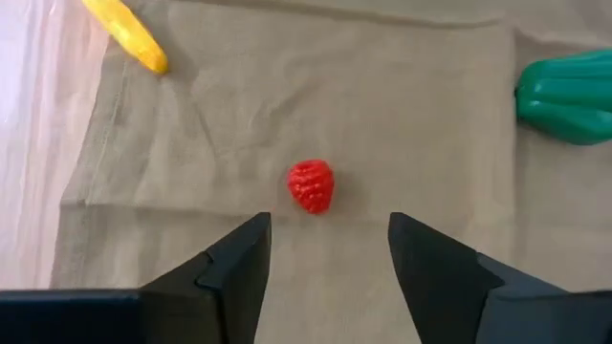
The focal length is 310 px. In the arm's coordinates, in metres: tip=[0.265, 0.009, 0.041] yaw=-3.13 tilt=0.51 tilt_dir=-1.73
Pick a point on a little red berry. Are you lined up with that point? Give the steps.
Little red berry: pixel (313, 186)
Where the gripper would land: (319, 227)
Offset right in the image ≈ -0.004 m
Offset up in the image ≈ 0.019 m
Image right, in the arm's axes = (cos(yaw), sin(yaw)) = (cos(-3.13), sin(-3.13)) = (-1.000, -0.012)
Image up, in the arm's axes = (-sin(yaw), cos(yaw)) = (0.012, -1.000)
Move = offset right · image right + offset up · image up = -0.004 · (-1.000, -0.012) + 0.019 · (0.012, -1.000) = (0.004, -0.019) m
New position = tip + move = (0.265, 0.009) + (0.004, -0.019) = (0.269, -0.010) m
Length of the move = √(0.004² + (-0.019)²) = 0.019 m
Lined up (within 0.02 m)? 0.019 < 0.02, so yes
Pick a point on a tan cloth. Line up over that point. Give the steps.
Tan cloth: pixel (402, 114)
Where the gripper would land: (319, 227)
Offset right in the image ≈ 0.048 m
Offset up in the image ≈ 0.062 m
Image right, in the arm's axes = (cos(yaw), sin(yaw)) = (cos(-3.13), sin(-3.13)) = (-1.000, -0.012)
Image up, in the arm's axes = (-sin(yaw), cos(yaw)) = (0.012, -1.000)
Move = offset right · image right + offset up · image up = 0.048 · (-1.000, -0.012) + 0.062 · (0.012, -1.000) = (-0.047, -0.063) m
New position = tip + move = (0.265, 0.009) + (-0.047, -0.063) = (0.218, -0.054) m
Length of the move = √((-0.047)² + (-0.063)²) = 0.079 m
Lined up before moving (within 0.02 m)? 0.079 ≥ 0.02, so no
